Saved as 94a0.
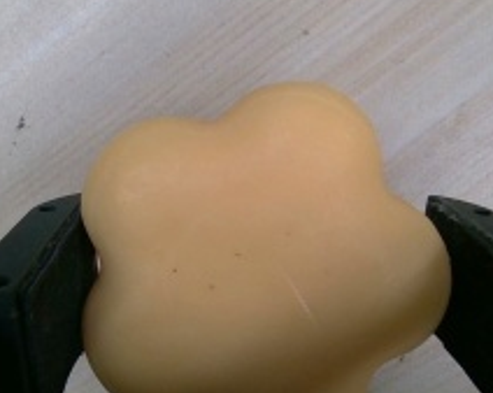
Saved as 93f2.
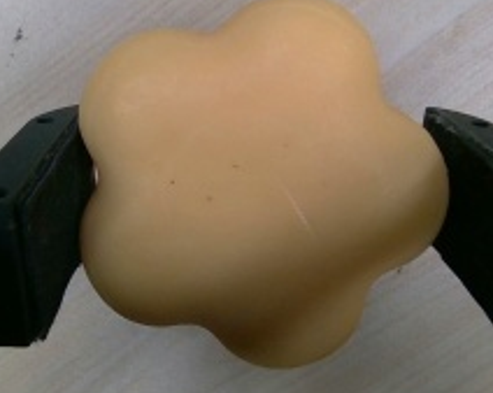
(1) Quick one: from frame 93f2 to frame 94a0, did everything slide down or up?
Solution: down
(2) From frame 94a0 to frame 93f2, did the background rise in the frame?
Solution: yes
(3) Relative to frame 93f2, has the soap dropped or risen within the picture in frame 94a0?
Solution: dropped
